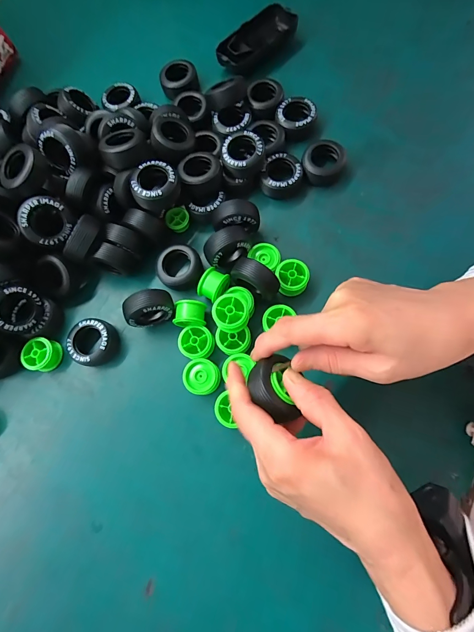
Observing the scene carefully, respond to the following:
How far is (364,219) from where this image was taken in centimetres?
35.5

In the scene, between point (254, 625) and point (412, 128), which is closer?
point (254, 625)

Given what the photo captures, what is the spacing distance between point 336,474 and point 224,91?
15.75 inches

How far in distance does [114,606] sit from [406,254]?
43.4 cm

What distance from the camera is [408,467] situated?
0.962 ft

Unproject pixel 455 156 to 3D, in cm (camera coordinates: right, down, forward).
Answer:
(25.1, -18.4, 36.8)

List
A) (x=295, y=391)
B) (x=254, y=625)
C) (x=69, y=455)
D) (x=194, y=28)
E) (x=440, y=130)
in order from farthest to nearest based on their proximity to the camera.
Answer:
(x=194, y=28)
(x=440, y=130)
(x=69, y=455)
(x=254, y=625)
(x=295, y=391)

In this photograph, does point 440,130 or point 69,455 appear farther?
point 440,130

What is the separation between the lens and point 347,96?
0.405 m

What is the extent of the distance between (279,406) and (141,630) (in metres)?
0.233

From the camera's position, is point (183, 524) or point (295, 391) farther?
point (183, 524)

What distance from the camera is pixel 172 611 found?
27.2 cm

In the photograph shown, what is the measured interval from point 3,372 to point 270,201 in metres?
0.355

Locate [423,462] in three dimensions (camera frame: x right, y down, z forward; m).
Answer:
(0.168, 0.132, 0.292)

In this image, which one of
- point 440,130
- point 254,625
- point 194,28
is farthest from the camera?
point 194,28

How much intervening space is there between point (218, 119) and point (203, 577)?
478 millimetres

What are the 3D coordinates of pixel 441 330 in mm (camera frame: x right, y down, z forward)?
(128, 9, 201)

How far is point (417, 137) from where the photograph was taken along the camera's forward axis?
37.8cm

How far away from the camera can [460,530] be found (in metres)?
0.218

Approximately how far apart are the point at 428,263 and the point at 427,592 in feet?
0.902

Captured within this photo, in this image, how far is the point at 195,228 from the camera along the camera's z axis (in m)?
0.371

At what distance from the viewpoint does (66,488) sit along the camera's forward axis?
0.303 metres

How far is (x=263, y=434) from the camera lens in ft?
0.668
